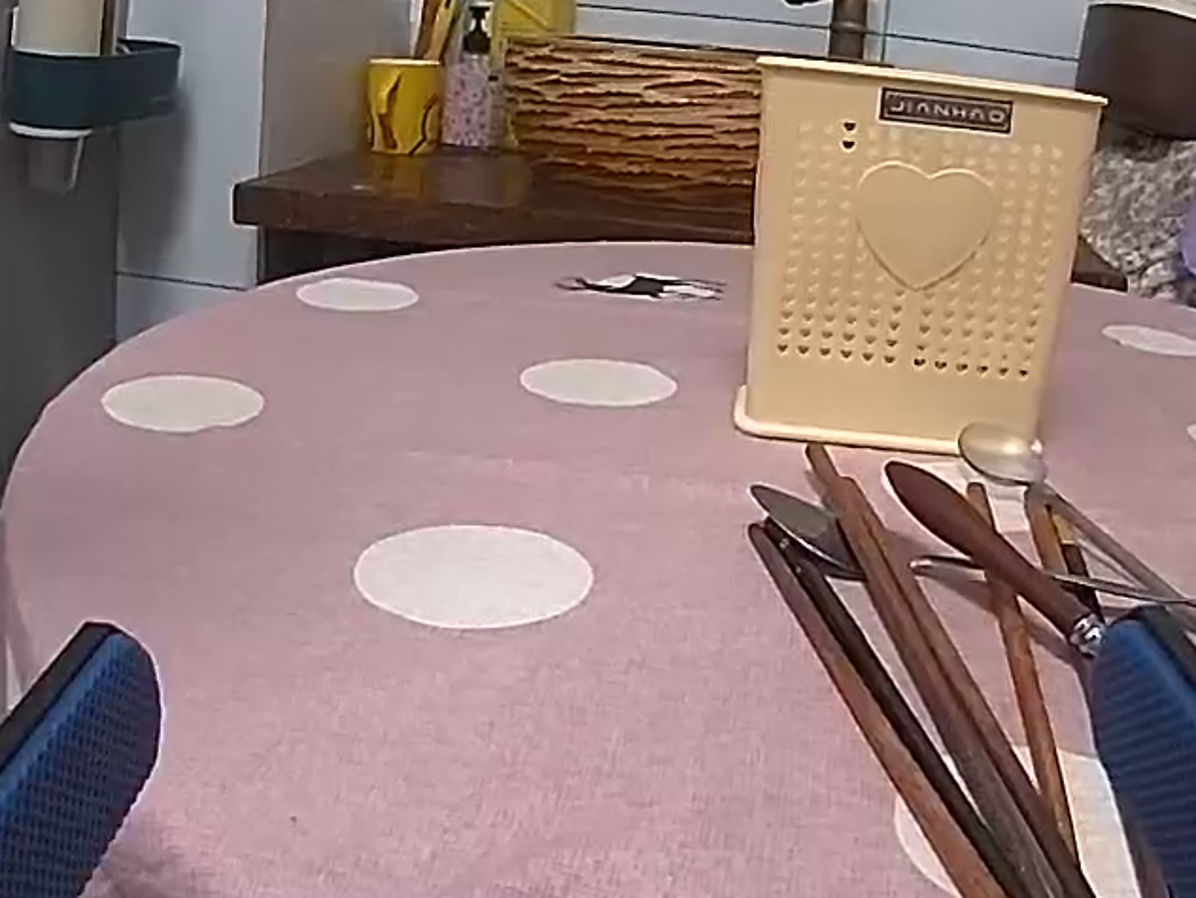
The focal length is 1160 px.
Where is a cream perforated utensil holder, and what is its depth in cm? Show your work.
Location: (921, 207)
Endpoints: (754, 244), (1070, 274)
Apparent size = √((1070 − 754)² + (274 − 244)²) = 317 px
Actual size ≈ 13.0 cm
Distance from the camera = focal length × actual size / apparent size = 1160 × 13.0 / 317 = 47.6 cm
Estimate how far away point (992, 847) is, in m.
0.219
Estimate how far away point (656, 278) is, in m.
0.758
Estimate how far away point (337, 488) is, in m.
0.392
